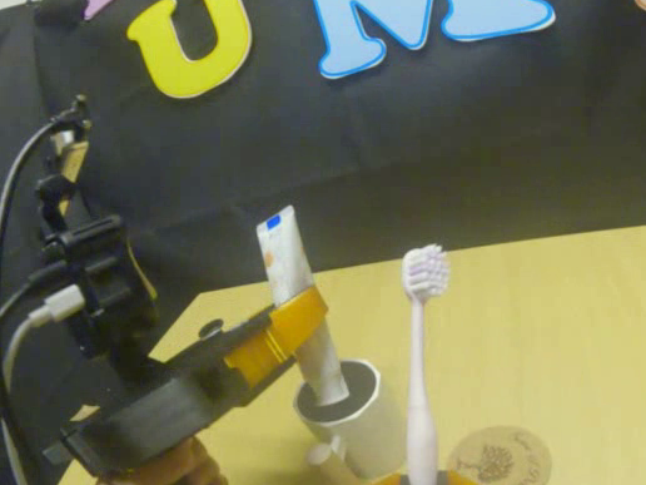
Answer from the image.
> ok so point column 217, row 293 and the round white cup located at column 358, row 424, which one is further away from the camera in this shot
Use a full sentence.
Of the pair point column 217, row 293 and the round white cup located at column 358, row 424, the one farther out is point column 217, row 293.
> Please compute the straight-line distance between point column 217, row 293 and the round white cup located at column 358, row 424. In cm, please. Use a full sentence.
The vector from point column 217, row 293 to the round white cup located at column 358, row 424 has a length of 60.1cm.
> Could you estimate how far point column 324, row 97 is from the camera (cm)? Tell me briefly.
The camera is separated from point column 324, row 97 by 62.4cm.
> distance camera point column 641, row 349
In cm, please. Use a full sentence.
The distance between the lens and point column 641, row 349 is 29.4cm.
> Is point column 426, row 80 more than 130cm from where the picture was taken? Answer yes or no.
No.
